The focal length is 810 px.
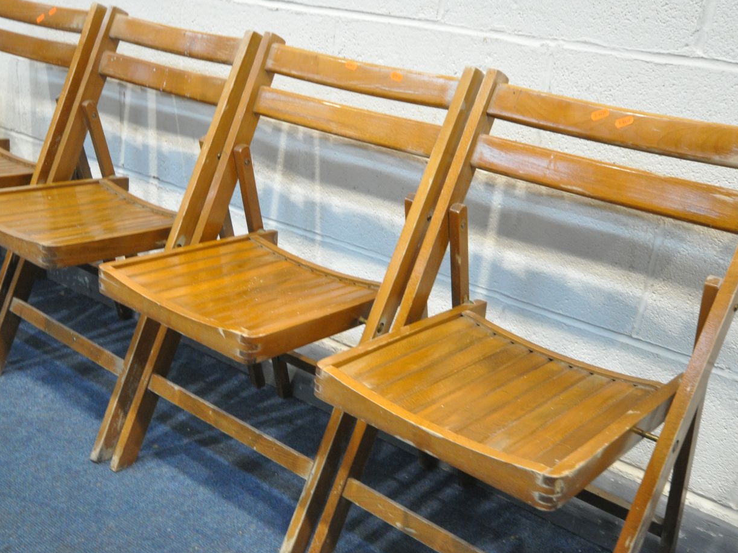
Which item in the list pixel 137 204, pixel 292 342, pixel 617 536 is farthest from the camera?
pixel 137 204

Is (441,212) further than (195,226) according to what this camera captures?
No

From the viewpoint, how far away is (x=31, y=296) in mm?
2495

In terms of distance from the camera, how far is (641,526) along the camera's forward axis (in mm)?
1197

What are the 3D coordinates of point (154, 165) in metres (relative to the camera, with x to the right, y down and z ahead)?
(-0.64, -0.33, 2.37)

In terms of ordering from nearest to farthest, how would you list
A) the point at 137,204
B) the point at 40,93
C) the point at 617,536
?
the point at 617,536 < the point at 137,204 < the point at 40,93

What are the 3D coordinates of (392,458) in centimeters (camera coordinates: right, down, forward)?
(5, 43, 191)

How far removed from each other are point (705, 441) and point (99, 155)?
156 cm

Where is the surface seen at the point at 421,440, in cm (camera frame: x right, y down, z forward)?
(7, 23, 112)

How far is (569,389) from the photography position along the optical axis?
1.34m

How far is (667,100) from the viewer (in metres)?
1.51

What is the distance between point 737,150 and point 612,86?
363 millimetres

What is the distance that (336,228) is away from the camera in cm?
202

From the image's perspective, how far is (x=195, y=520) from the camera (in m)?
1.60

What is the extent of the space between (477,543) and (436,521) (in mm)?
97

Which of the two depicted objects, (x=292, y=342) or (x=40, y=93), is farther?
(x=40, y=93)

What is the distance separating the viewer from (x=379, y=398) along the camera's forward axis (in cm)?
117

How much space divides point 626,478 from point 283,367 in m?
0.86

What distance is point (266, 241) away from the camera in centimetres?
181

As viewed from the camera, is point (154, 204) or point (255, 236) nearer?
point (255, 236)

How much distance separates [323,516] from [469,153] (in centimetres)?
71

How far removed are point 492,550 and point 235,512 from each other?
0.53 meters

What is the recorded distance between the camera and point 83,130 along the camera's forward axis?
81.1 inches
